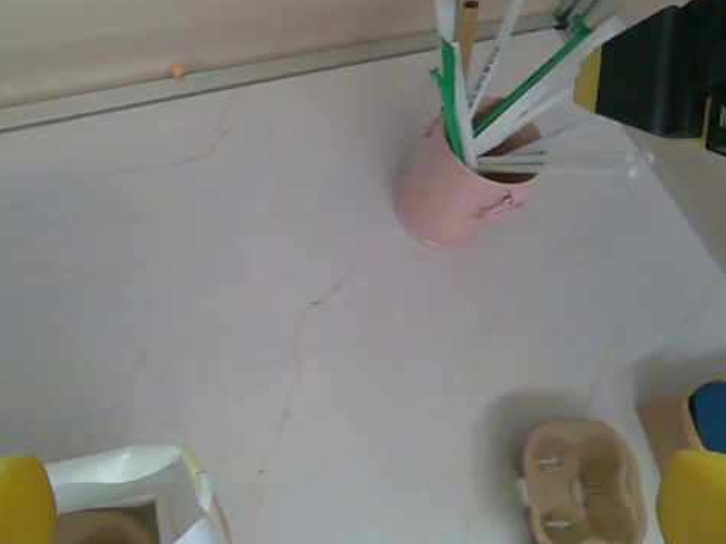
- Along the viewing direction, how far away is pixel (85, 2)?
- I'd say 0.464 metres.
- Which is the more faraway one, pixel (168, 532) or pixel (39, 495)?
- Pixel (168, 532) is farther.
- I'd like the distance from the camera to pixel (225, 363).
- 0.468 metres from the camera.
- Give me the direct distance from pixel (468, 408) to pixel (419, 366).
- Just about 0.054 metres.
- What is the distance between the camera and pixel (468, 408)?
- About 0.515 metres from the camera.
- Pixel (73, 140) — depth?
- Somewhere near 0.504 metres.
- camera to pixel (419, 366) distance pls
- 0.517 metres or so.
